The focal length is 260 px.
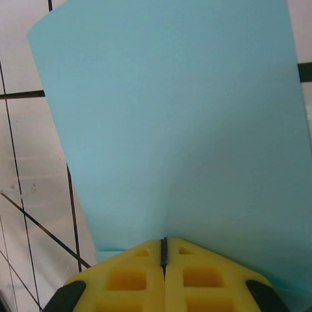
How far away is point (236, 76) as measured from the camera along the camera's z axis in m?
0.06

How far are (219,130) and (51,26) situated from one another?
0.10 meters

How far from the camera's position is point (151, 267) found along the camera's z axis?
69 mm

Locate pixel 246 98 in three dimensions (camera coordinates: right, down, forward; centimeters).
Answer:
(2.3, -1.4, 6.4)

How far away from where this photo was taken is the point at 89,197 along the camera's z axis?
130 millimetres

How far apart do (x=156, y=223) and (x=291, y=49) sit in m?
0.07

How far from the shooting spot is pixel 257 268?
0.233 feet

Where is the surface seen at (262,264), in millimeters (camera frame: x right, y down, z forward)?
(29, 30, 70)

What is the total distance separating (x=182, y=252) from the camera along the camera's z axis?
80mm

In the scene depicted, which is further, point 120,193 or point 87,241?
point 87,241

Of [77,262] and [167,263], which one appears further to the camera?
[77,262]

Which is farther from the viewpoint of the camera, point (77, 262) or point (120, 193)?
point (77, 262)

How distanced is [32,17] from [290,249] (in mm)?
166

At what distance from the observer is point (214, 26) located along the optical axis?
0.217ft

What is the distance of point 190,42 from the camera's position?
0.236 ft

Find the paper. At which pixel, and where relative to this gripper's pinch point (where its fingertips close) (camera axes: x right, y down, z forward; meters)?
(179,130), offset (0.004, -0.044, -0.011)

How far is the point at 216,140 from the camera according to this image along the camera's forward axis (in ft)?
0.24

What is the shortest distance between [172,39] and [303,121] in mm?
44
